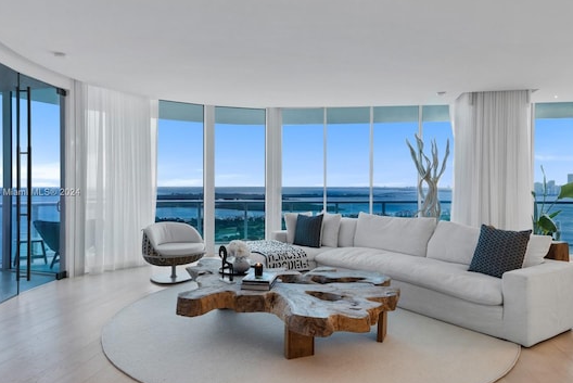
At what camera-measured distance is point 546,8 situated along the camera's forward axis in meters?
3.12

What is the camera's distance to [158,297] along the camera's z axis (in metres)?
4.55

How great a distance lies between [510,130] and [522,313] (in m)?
3.61

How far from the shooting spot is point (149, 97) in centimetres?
641

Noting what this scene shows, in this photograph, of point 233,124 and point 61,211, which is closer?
point 61,211

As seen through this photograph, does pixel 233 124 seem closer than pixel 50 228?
No

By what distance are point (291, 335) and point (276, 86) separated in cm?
355

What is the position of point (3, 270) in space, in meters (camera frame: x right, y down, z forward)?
(-2.92, 0.82, 4.43)

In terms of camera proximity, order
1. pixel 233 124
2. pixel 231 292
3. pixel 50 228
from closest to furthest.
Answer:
pixel 231 292
pixel 50 228
pixel 233 124

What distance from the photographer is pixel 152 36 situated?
3.72m

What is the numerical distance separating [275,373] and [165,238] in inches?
129

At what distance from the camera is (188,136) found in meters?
8.22

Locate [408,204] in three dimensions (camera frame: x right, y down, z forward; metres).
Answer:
(2.19, 0.23, 7.66)

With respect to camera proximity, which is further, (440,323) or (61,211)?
(61,211)

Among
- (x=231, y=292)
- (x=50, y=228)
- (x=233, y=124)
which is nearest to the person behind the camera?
(x=231, y=292)

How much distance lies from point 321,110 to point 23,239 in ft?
16.4

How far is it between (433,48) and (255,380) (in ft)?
10.9

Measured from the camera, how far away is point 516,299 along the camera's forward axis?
128 inches

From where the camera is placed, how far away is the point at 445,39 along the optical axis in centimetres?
382

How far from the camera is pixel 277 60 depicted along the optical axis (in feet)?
14.5

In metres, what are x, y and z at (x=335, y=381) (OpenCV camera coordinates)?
(0.30, 1.17, 2.63)

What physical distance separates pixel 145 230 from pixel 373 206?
13.3 ft

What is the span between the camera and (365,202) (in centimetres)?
772
